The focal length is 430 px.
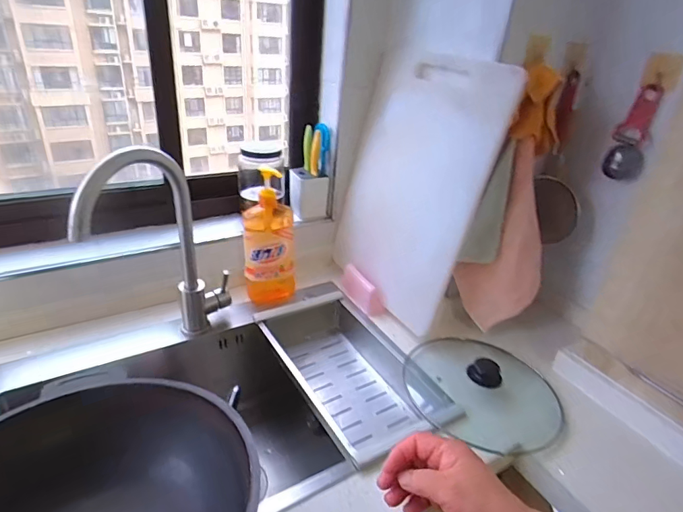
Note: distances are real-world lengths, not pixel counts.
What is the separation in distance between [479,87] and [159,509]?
2.383 feet

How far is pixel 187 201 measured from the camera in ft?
2.275

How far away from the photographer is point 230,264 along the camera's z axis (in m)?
0.921

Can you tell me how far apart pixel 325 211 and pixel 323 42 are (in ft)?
1.200

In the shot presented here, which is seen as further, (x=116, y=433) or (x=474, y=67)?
(x=474, y=67)

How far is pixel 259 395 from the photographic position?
910 mm

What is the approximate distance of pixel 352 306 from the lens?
0.926 meters

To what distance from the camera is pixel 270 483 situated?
0.795 m

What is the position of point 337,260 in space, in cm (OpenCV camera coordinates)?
(-0.9, 1.0, 103.0)

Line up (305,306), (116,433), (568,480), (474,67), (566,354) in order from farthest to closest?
(305,306), (566,354), (474,67), (568,480), (116,433)

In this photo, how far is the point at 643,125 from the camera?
2.379 ft

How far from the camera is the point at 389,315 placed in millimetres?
892

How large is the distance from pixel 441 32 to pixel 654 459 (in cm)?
81.4

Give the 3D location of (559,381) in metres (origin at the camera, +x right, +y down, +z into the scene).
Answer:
(0.389, 0.224, 0.777)

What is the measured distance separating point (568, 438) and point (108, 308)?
0.838 meters

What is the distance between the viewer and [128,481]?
1.723 feet

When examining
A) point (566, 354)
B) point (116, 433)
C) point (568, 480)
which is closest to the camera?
point (116, 433)

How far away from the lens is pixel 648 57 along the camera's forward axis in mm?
702

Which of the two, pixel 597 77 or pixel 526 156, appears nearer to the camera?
pixel 526 156

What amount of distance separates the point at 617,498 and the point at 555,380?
19.9 centimetres

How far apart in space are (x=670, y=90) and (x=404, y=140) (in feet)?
1.395

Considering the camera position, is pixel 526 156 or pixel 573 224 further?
pixel 573 224

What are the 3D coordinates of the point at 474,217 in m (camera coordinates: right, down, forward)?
(0.234, -0.068, 0.759)
